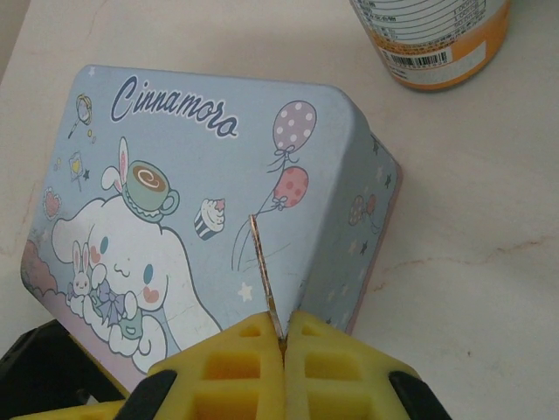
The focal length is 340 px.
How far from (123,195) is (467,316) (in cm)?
15.6

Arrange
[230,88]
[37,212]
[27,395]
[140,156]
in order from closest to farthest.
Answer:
[230,88]
[140,156]
[27,395]
[37,212]

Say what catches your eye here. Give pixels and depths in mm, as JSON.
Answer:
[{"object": "light-blue rectangular cartoon tin", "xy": [175, 175], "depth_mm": 134}, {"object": "white tabletop", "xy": [472, 220], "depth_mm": 145}]

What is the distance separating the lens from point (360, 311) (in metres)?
0.165

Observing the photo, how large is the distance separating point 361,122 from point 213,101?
0.057 metres

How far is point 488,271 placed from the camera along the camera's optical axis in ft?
0.457

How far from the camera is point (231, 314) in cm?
11.1

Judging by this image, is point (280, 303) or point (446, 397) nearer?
point (280, 303)

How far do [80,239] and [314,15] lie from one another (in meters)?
0.180

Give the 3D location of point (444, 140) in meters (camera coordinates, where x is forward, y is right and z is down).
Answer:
(0.155, 0.077, -0.031)

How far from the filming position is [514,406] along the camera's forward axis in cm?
12.9

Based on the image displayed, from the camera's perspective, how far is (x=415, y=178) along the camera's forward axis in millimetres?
160

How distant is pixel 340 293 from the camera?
5.16 inches

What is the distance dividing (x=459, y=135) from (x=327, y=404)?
135 millimetres

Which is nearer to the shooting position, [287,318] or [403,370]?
[403,370]

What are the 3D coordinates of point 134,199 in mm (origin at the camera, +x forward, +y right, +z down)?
(146, -60, -4)

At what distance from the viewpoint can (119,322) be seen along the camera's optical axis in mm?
141

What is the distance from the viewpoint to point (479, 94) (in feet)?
0.493
